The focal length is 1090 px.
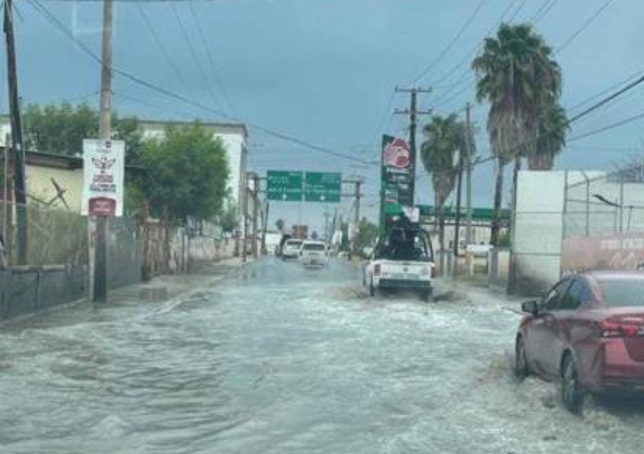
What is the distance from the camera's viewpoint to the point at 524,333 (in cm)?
1358

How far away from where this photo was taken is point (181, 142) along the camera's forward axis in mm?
54551

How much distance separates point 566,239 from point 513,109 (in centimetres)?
1280

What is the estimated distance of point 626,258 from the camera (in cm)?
2860

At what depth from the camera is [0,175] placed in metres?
44.6

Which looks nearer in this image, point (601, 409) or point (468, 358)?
point (601, 409)

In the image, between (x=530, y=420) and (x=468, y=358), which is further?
(x=468, y=358)

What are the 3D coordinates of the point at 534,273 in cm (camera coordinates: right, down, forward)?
(759, 168, 3901)

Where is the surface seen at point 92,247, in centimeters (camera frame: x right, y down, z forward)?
(-584, 51, 2814)

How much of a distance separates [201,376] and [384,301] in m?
17.4

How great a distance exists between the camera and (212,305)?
91.5 ft

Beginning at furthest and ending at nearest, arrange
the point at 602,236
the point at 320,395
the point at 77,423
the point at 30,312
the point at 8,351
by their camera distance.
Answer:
the point at 602,236, the point at 30,312, the point at 8,351, the point at 320,395, the point at 77,423

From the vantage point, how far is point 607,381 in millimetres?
10205

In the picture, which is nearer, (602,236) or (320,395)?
(320,395)

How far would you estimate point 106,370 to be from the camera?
14314 mm

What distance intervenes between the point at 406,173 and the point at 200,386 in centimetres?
4303

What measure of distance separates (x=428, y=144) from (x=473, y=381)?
211 ft

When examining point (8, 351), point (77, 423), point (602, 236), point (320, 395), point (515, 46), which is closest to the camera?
point (77, 423)

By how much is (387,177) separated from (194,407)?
44040 millimetres

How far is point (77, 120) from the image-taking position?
5701cm

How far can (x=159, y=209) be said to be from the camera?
180ft

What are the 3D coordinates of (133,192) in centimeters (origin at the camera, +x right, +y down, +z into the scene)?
(-892, -163, 5205)

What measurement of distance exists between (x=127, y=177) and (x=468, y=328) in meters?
32.6
